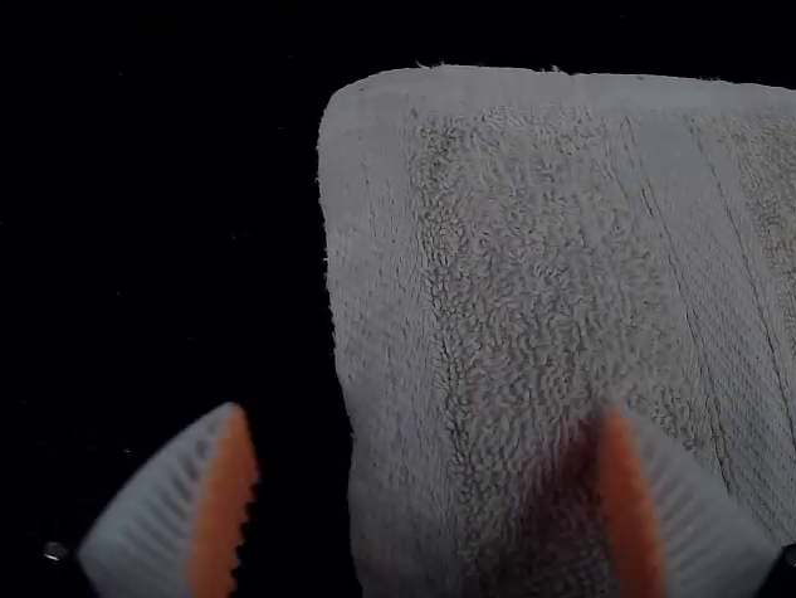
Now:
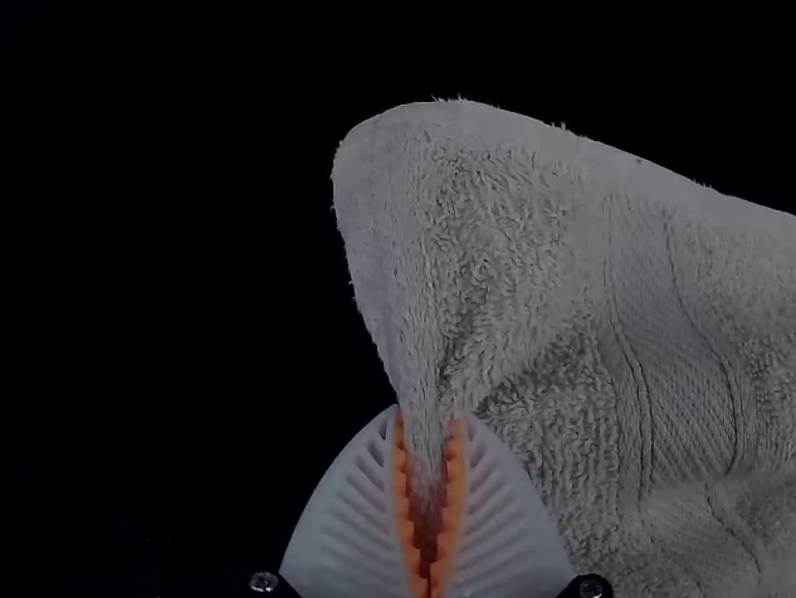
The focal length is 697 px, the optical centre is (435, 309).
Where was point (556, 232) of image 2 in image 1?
moved
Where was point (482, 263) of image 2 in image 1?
moved
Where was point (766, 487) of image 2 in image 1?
out of view
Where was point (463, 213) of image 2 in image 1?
moved
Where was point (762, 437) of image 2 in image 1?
out of view
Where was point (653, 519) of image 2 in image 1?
out of view
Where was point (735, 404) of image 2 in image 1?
out of view
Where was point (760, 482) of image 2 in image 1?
out of view
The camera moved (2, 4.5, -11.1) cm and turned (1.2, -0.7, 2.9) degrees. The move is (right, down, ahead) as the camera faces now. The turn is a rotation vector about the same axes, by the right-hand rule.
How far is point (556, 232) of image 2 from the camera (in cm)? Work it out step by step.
Match in image 1: it moved, so can't triangulate
Depth by eye: about 15.5 cm
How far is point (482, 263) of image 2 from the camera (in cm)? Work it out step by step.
Match in image 1: it moved, so can't triangulate
Depth by eye: about 15.0 cm
